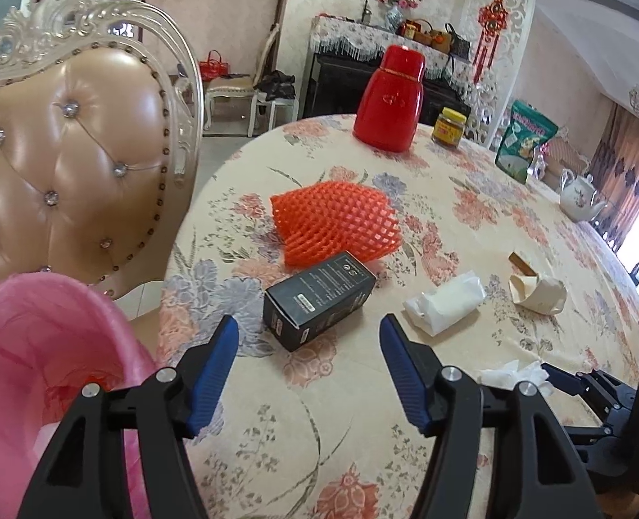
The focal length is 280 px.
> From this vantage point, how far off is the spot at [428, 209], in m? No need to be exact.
0.41 m
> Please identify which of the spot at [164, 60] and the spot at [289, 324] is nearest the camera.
the spot at [289, 324]
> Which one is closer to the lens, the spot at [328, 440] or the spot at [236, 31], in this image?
the spot at [328, 440]
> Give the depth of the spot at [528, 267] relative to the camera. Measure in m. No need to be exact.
0.34 m
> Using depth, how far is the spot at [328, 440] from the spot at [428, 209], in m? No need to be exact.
0.36 m
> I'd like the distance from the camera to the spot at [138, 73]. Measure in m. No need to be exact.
0.27 m
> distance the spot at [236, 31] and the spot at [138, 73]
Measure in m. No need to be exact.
3.59 m
